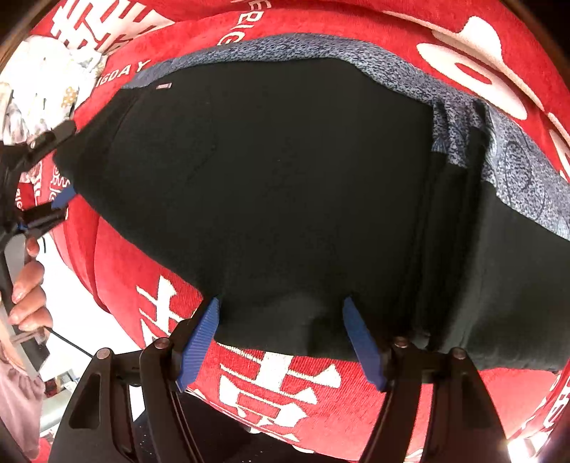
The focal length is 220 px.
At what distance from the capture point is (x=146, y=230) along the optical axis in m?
0.15

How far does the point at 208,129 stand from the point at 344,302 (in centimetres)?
14.2

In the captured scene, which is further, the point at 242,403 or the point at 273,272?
the point at 242,403

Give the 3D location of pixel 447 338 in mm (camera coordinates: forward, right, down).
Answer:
(73, 79, 45)

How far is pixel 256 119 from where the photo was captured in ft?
0.41

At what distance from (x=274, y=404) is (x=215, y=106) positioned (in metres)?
0.24

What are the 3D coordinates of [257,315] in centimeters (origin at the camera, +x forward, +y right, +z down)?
(12.5, -1.4, 4.4)

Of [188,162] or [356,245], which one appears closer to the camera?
[356,245]

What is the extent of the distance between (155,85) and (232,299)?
0.22m

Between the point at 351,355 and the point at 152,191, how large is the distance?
0.18m

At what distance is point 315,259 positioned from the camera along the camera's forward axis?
116 mm

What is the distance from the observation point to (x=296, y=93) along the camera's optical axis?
0.11 m

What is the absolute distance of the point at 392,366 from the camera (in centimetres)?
6.3

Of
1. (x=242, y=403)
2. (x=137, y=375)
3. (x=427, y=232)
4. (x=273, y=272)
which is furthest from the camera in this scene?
(x=242, y=403)

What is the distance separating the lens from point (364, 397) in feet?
0.41

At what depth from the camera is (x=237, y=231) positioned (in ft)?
0.43

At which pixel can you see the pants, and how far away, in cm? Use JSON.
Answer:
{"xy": [285, 185], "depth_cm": 12.0}

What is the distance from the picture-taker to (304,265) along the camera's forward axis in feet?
0.39
